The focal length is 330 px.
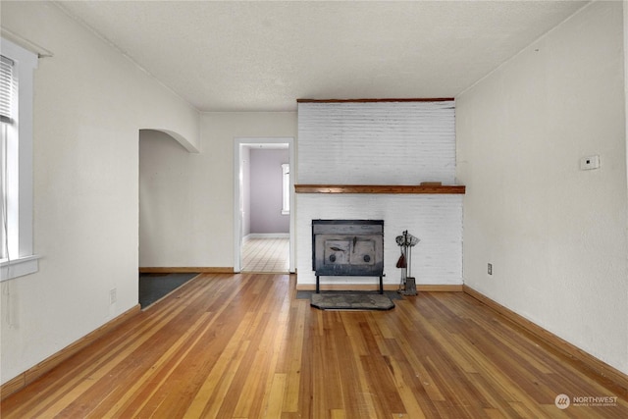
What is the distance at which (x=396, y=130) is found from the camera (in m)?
4.37

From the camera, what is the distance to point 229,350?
2486 millimetres

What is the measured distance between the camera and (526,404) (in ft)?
5.97

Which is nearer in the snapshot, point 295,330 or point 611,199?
point 611,199

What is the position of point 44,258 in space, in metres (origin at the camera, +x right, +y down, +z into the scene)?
(-1.80, 0.33, 2.19)

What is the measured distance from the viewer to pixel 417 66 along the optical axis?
330cm

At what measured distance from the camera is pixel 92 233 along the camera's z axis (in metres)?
2.66

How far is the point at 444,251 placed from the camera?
167 inches

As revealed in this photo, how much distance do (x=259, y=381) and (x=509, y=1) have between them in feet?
9.84

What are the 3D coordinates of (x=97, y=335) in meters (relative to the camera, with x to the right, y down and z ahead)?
(-1.78, 1.03, 2.69)

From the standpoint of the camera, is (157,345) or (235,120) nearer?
(157,345)

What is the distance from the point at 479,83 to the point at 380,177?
156cm

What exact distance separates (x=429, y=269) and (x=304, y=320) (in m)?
1.95

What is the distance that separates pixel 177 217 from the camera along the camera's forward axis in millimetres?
5121

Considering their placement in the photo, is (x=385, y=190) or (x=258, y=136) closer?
(x=385, y=190)

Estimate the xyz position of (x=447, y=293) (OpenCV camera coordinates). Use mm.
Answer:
(1681, 1059, 4109)

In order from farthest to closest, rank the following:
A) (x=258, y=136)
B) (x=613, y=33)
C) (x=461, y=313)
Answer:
(x=258, y=136) > (x=461, y=313) > (x=613, y=33)

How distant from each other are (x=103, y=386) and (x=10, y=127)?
1.68 m

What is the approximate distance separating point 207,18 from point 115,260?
2.19 meters

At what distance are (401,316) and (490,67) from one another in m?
2.68

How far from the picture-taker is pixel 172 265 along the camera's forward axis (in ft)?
16.9

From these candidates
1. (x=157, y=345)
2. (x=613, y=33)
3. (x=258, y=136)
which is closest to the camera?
(x=613, y=33)

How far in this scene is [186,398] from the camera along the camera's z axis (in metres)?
1.87
